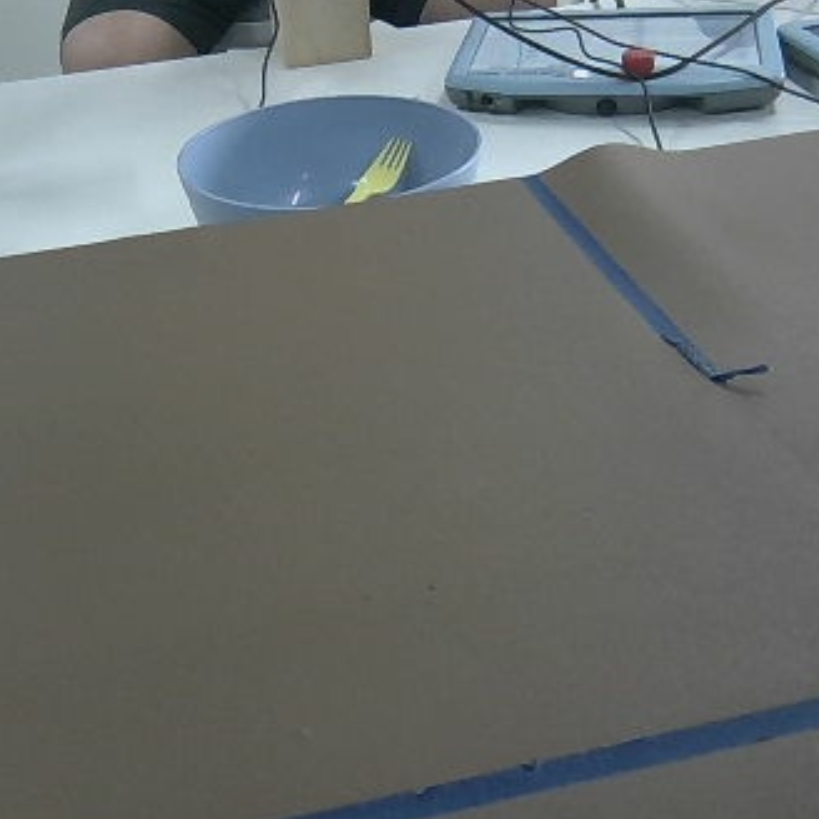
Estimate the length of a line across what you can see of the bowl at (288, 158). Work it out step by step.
Real size: about 19.4 cm
Opposite edges: (181, 173), (478, 130)
Size in the image = sqrt((478 - 181)^2 + (173 - 130)^2) = 300 px
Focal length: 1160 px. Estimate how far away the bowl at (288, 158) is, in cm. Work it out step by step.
Depth = focal length * real size / size in the image = 1160 * 19.4 / 300 = 75.0 cm
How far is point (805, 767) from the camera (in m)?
0.319
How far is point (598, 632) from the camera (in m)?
0.367
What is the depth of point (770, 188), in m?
0.631
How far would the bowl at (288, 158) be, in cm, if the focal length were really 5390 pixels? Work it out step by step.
Depth = focal length * real size / size in the image = 5390 * 19.4 / 300 = 348.6 cm
